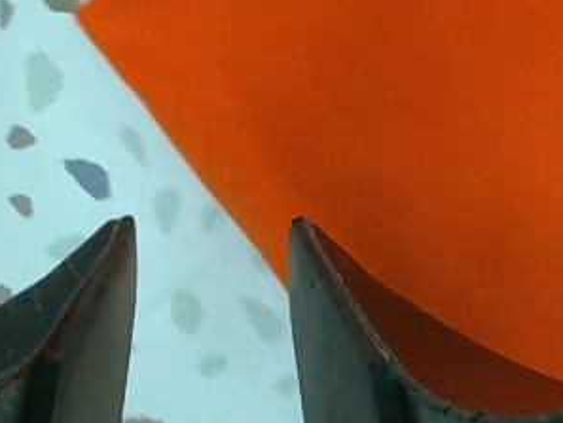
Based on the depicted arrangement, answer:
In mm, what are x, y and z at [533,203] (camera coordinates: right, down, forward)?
(65, -2, 199)

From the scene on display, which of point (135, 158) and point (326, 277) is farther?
point (135, 158)

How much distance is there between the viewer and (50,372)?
3.02 inches

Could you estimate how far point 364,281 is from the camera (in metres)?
0.11

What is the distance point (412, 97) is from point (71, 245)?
5.26 inches

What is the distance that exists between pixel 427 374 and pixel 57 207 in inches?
8.08

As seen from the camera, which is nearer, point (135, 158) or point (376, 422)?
point (376, 422)

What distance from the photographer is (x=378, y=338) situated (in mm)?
90

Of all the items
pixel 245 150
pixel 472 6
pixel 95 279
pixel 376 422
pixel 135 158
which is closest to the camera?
pixel 376 422

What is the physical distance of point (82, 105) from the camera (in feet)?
0.82

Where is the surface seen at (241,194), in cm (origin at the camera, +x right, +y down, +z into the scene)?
(-1.2, -0.5, 22.4)

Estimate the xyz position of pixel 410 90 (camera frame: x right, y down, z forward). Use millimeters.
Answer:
(34, -32, 198)

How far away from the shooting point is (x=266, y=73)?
205 millimetres

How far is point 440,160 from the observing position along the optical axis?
0.20 m

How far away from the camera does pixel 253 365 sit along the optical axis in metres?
0.26

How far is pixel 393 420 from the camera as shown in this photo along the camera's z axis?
6.7 cm

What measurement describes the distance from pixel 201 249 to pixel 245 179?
0.04 meters

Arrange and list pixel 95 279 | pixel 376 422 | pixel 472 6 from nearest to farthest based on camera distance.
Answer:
1. pixel 376 422
2. pixel 95 279
3. pixel 472 6

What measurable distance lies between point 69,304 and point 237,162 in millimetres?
125

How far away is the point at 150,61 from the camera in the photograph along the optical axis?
22.0cm

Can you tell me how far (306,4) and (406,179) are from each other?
0.05 meters

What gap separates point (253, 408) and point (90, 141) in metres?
0.11

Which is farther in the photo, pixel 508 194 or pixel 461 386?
pixel 508 194
